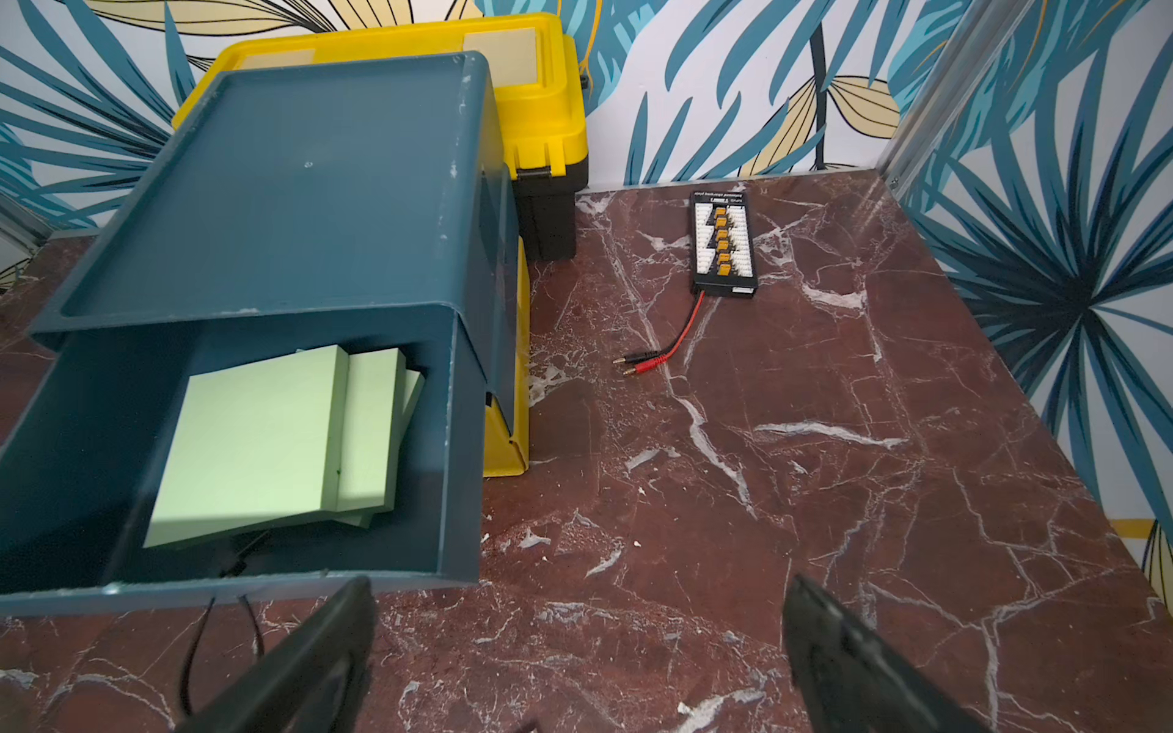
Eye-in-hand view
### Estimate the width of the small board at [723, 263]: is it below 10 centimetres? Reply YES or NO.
YES

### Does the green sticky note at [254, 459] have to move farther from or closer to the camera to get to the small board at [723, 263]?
farther

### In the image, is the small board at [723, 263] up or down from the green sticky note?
up

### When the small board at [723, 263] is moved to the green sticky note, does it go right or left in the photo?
left

